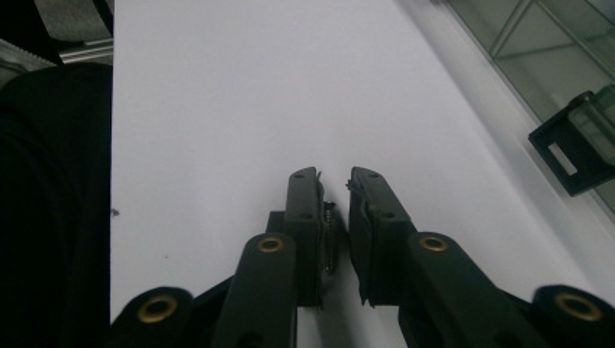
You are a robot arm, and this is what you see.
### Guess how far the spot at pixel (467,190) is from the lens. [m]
The spot at pixel (467,190) sits about 0.119 meters away.

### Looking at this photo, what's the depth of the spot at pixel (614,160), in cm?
It's roughly 9.6 centimeters from the lens.

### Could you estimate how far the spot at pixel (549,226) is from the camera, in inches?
It's roughly 4.4 inches from the lens.

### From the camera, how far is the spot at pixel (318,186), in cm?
The spot at pixel (318,186) sits about 9.4 centimeters away.

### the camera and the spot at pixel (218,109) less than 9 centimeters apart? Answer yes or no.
no

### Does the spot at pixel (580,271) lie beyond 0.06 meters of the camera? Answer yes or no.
yes

